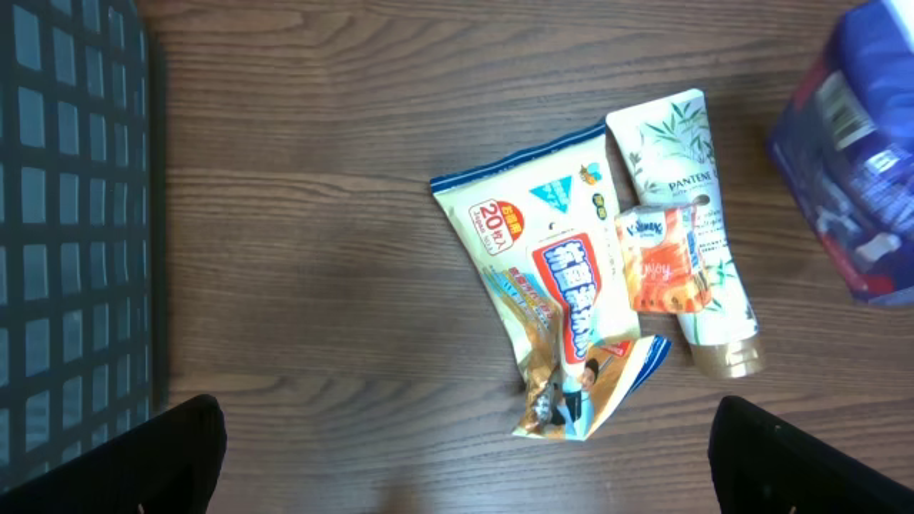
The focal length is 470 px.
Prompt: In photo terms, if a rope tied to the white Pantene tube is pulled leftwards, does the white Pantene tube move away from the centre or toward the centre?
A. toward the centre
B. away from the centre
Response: A

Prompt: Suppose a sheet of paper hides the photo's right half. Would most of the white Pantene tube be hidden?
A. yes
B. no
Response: A

